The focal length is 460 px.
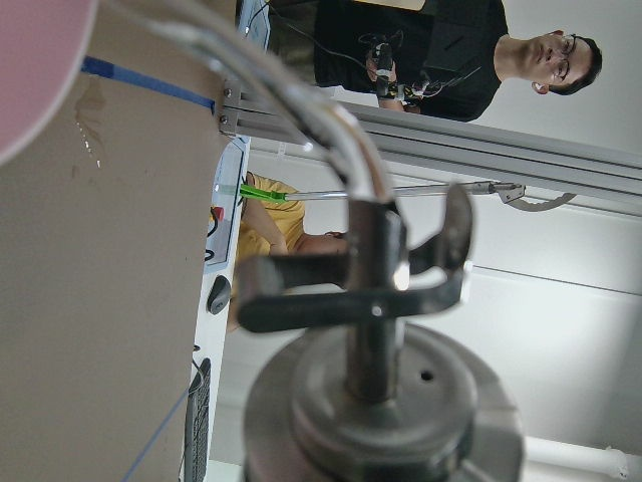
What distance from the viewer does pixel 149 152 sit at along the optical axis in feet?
1.335

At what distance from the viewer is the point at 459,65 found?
1.184m

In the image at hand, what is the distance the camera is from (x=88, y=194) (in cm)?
32.0

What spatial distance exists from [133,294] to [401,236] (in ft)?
1.102

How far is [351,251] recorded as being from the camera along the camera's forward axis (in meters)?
0.168

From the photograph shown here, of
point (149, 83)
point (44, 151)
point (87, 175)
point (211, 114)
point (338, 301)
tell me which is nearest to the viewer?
point (338, 301)

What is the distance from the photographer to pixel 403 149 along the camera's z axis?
1.876ft

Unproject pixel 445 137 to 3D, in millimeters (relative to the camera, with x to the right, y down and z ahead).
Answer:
(151, -125, 567)

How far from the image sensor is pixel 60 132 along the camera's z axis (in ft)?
0.908

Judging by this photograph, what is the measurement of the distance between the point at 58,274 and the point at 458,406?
260 mm

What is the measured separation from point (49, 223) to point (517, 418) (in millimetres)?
275

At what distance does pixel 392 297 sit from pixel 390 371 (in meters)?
0.030

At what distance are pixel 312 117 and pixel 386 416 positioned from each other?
0.398 ft

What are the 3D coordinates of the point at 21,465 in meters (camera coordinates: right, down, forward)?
(-0.194, 0.145, 0.297)

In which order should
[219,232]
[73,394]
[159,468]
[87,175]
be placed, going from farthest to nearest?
[219,232] > [159,468] > [73,394] > [87,175]

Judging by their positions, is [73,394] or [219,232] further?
[219,232]

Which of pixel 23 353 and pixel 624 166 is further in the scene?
pixel 624 166

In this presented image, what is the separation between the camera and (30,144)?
0.253m

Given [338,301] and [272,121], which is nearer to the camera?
[338,301]

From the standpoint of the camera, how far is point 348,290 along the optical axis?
0.526ft

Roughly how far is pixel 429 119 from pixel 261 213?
3.162 ft

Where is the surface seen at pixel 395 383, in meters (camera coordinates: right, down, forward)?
(0.028, 0.054, 0.175)

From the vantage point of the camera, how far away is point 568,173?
22.59 inches
